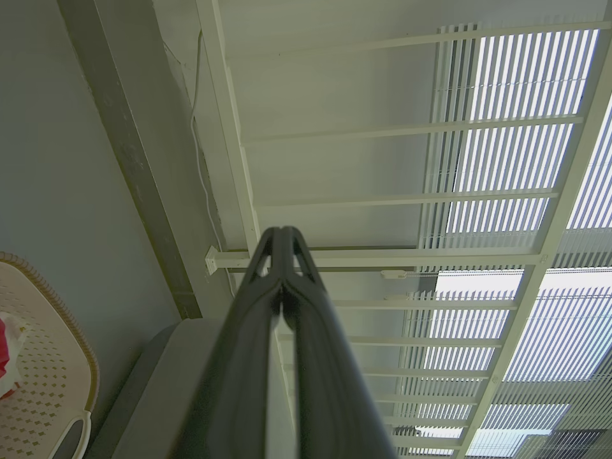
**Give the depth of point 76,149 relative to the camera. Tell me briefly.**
The range from the camera to point 76,149 is 0.550 metres.

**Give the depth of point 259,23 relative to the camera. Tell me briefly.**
The range from the camera to point 259,23 is 0.807 metres.

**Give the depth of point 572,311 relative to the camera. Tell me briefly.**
The range from the camera to point 572,311 is 1.221 metres.

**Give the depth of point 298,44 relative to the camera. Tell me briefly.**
The range from the camera to point 298,44 is 0.839 metres.

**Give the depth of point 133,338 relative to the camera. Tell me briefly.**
The range from the camera to point 133,338 is 0.709 metres.

